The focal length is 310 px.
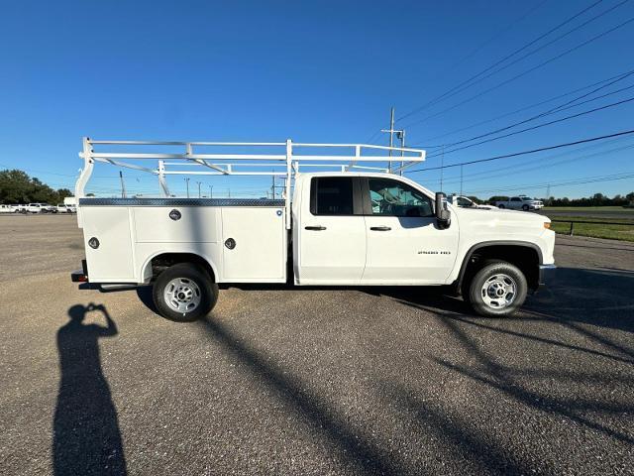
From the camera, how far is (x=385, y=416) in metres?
2.41

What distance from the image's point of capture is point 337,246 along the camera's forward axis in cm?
416

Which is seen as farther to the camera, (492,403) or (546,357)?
(546,357)

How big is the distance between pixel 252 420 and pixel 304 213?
2.52 metres

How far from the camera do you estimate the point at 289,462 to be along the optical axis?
200 centimetres

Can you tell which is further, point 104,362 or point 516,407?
point 104,362

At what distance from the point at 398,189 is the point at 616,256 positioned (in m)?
9.37

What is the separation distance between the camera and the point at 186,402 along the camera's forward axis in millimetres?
2578

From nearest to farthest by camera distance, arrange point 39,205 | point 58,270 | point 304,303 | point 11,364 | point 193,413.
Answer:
1. point 193,413
2. point 11,364
3. point 304,303
4. point 58,270
5. point 39,205

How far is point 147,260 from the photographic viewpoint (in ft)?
13.5

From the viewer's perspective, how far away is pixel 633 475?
188 cm

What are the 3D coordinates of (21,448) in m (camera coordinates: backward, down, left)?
(-2.07, 1.41, 1.98)

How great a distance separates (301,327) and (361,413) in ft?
5.47

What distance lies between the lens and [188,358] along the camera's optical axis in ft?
10.7

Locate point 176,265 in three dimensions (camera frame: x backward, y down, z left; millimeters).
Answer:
(-4176, 367, 1890)

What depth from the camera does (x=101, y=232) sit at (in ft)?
13.1

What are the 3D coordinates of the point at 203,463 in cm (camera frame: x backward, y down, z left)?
(-199, 145, 73)

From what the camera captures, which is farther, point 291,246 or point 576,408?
point 291,246

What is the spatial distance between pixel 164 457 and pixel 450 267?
377 centimetres

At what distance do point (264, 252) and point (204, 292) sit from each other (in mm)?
959

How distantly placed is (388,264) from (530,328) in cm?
196

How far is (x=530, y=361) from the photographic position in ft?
10.5

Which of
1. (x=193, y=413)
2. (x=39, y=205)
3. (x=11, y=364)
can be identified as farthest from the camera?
(x=39, y=205)
